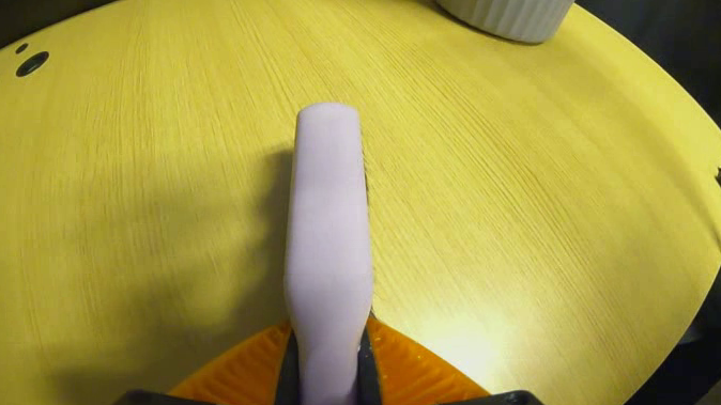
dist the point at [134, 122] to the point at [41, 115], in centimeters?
Straight-line distance, the point at [134, 122] to the point at [41, 115]: 12.5 cm.
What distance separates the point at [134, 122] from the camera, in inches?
The point at [134, 122] is at a depth of 8.6 in.
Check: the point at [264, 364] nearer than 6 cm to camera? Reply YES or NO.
NO
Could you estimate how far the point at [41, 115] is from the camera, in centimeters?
Relative to the camera, the point at [41, 115] sits at a depth of 20.7 cm.
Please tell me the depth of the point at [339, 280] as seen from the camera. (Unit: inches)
The depth of the point at [339, 280] is 4.5 in.
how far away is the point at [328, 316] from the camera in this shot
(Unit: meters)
The point at [328, 316] has a depth from the camera of 0.111 m.
